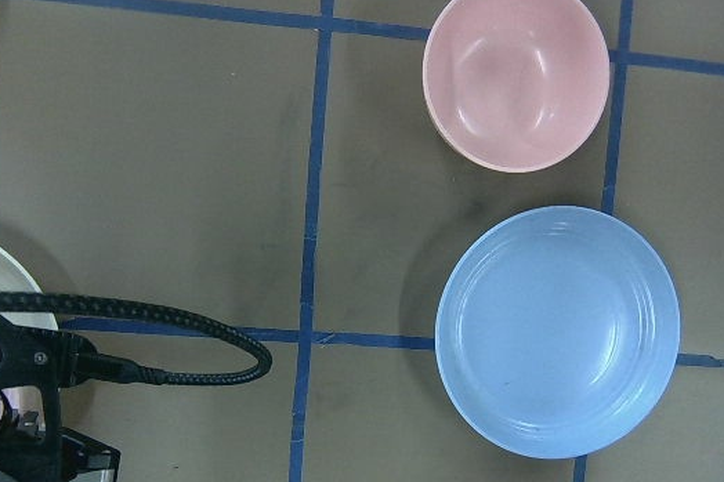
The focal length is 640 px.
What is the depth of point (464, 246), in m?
0.516
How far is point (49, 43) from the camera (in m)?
0.470
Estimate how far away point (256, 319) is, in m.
0.504
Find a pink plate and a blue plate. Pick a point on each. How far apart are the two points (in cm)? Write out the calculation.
Pink plate: pixel (516, 61), depth ≈ 49.7 cm
Blue plate: pixel (558, 322), depth ≈ 52.5 cm
Gap in the image plane ≈ 20.7 cm
Depth gap = 52.5 − 49.7 = 2.8 cm
Total distance = √(gap in the image plane² + depth gap²) = √(20.7² + 2.8²) = 20.9 cm
